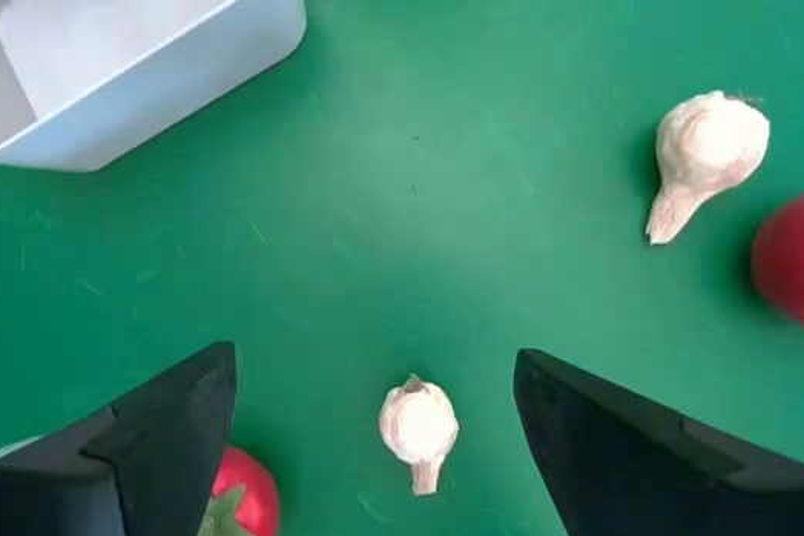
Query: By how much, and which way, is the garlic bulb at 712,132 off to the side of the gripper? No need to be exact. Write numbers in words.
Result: right one hundred fifty-eight millimetres
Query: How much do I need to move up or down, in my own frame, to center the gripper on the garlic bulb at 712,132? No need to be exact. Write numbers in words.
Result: up forty millimetres
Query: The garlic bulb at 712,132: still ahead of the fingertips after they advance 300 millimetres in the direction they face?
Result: no
